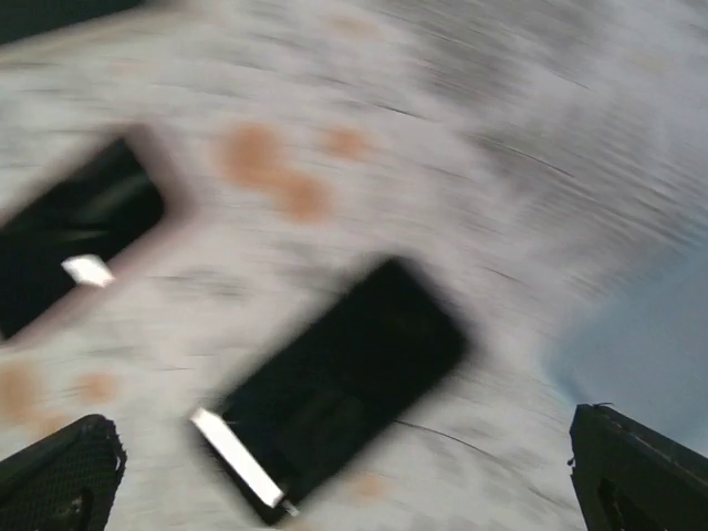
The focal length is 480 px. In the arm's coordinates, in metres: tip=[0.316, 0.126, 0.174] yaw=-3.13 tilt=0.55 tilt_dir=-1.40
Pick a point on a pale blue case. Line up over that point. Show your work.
Pale blue case: pixel (687, 321)
Spot straight below the gripper: (382, 363)
Error right in the picture ≈ 0.151 m
Error up in the picture ≈ 0.021 m
Picture right, in the arm's axes = (cos(yaw), sin(yaw)) = (cos(-3.13), sin(-3.13)) = (-1.000, -0.012)
Picture up, in the arm's axes = (-sin(yaw), cos(yaw)) = (0.012, -1.000)
Move = error right × picture right + error up × picture up = 0.151 × (-1.000, -0.012) + 0.021 × (0.012, -1.000) = (-0.151, -0.023) m
New position = tip + move = (0.316, 0.126) + (-0.151, -0.023) = (0.165, 0.103) m
Length of the move = √((-0.151)² + (-0.023)²) = 0.153 m
Already lined up (within 0.02 m)? 0.153 ≥ 0.02, so no
